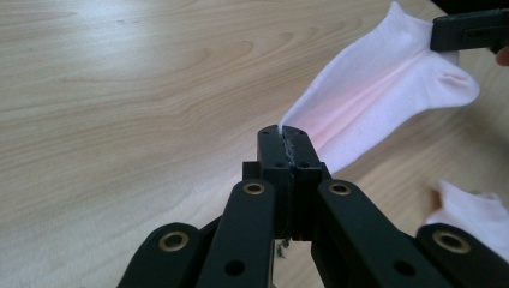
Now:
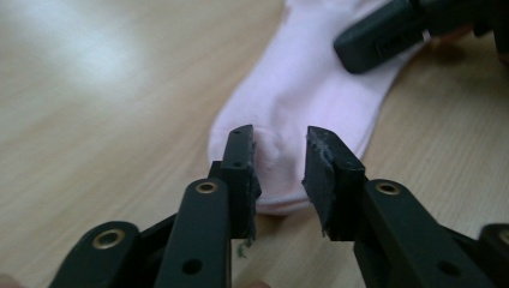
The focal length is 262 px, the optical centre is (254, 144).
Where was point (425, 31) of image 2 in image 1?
moved
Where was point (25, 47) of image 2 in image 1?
[161, 156]
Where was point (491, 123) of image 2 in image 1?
out of view
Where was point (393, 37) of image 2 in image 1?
moved
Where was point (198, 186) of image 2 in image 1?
on the gripper
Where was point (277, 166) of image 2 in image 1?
out of view
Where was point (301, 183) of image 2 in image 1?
out of view
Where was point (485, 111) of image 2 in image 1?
out of view
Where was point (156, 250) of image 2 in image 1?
on the gripper
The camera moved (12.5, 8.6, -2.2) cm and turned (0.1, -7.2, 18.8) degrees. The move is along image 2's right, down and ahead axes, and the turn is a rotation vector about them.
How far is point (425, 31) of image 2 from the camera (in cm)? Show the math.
Same point in image 1: it moved, so can't triangulate
Estimated depth ≈ 13.1 cm
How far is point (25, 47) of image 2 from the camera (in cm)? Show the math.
Same point in image 1: (161, 156)
Lens distortion: small
With the camera's turn undone = (161, 156) rotated by (-0.1, 7.2, -18.8) degrees = (205, 179)
Parallax in x = 205 − 25 = 180 px
Pixels from centre = 205 − 254 = -49 px
Depth = (focal length × move right − pixels from centre × move ahead) ÷ parallax = (262 × 12.5 − (-49) × (-2.2)) ÷ 180 = (3275 − 107.8) ÷ 180 = 3167.2 ÷ 180 = 17.6 cm
